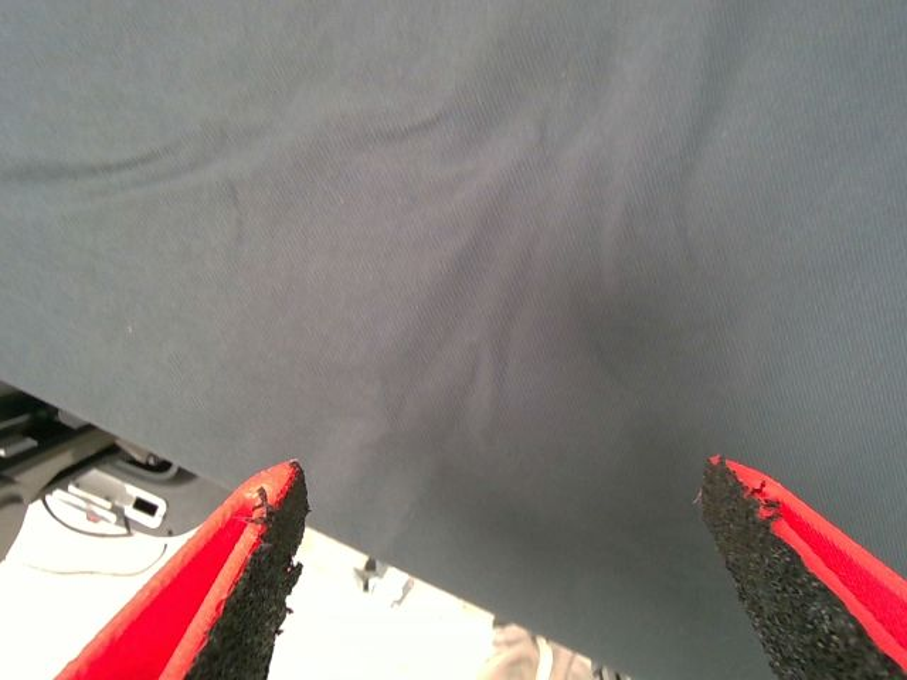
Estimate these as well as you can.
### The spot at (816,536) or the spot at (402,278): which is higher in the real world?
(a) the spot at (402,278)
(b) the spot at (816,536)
b

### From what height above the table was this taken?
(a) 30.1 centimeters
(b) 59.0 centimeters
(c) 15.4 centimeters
c

